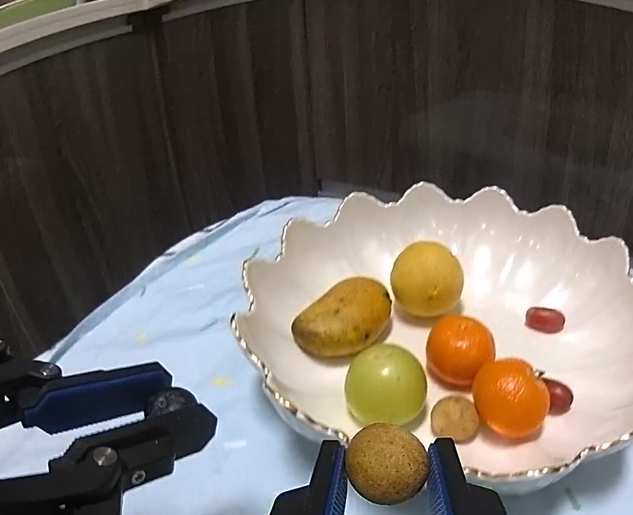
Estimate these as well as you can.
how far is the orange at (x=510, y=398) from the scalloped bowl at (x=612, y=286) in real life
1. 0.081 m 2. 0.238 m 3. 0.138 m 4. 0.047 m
3. 0.138 m
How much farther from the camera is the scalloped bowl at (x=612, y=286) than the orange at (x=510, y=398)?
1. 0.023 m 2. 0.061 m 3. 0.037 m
2. 0.061 m
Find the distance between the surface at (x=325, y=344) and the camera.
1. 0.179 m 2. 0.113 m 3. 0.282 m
3. 0.282 m
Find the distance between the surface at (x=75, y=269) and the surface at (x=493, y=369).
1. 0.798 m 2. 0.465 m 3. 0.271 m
1. 0.798 m
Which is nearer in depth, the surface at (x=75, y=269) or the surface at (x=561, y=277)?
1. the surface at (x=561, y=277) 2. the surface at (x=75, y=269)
1. the surface at (x=561, y=277)
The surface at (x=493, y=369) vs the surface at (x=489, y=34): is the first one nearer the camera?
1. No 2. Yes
2. Yes
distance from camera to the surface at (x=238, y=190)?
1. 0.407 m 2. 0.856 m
2. 0.856 m
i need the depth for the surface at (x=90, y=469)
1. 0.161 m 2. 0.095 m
2. 0.095 m
